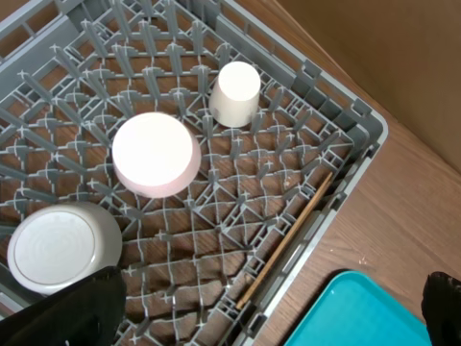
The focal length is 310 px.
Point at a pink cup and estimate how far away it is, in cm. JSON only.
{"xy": [156, 153], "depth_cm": 39.9}
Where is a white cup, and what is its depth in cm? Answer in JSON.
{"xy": [234, 93], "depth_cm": 41.7}
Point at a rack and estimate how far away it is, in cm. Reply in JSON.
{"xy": [352, 114], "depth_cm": 49.5}
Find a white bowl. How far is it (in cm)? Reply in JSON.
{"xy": [63, 247], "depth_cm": 35.1}
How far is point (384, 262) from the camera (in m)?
0.531
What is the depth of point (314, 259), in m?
0.507
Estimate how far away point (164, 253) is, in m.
0.451
